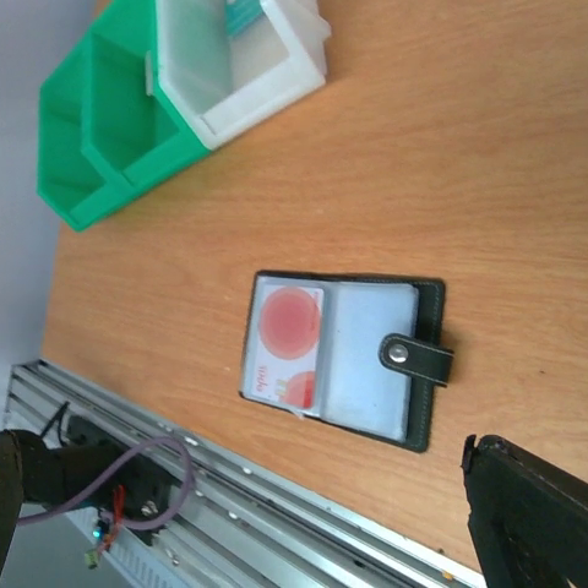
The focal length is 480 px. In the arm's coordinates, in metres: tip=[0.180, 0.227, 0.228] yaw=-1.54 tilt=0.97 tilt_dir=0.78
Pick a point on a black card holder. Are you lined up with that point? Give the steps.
Black card holder: pixel (417, 355)
Spot straight below the gripper: (542, 414)
Offset right in the image: about -0.053 m
Offset up in the image: about 0.032 m
Image right, in the arm's axes = (cos(yaw), sin(yaw)) = (cos(-1.54), sin(-1.54)) = (0.031, -1.000)
Image up, in the arm's axes = (-sin(yaw), cos(yaw)) = (1.000, 0.031)
Move = offset right * image right + offset up * image up = -0.053 * (0.031, -1.000) + 0.032 * (1.000, 0.031) = (0.030, 0.054) m
Target = tip + move = (0.180, 0.227) + (0.030, 0.054) = (0.210, 0.281) m
Distance to move = sqrt(0.030^2 + 0.054^2) = 0.062 m
Lined up (within 0.02 m)? 0.062 >= 0.02, so no
